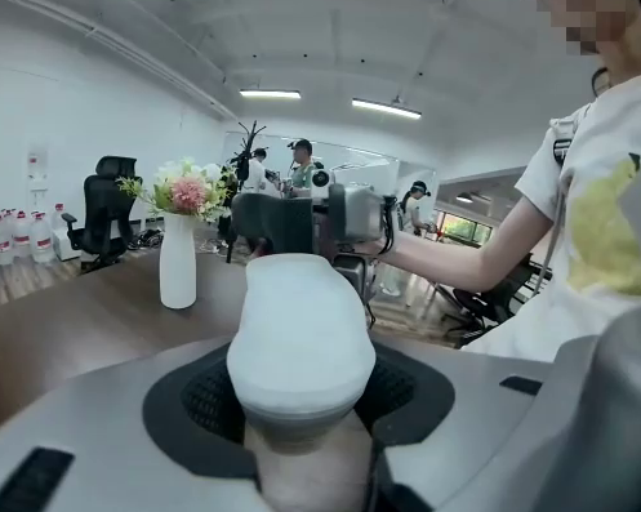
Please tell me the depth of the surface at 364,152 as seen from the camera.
Close to 408.8 centimeters.
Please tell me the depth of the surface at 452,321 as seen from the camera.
Close to 234.6 centimeters.
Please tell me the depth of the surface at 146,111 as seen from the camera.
Close to 192.9 centimeters.
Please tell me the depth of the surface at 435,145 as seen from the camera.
Close to 382.8 centimeters.
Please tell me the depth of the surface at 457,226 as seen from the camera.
Close to 426.5 centimeters.
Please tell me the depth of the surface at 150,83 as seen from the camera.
Close to 172.8 centimeters.
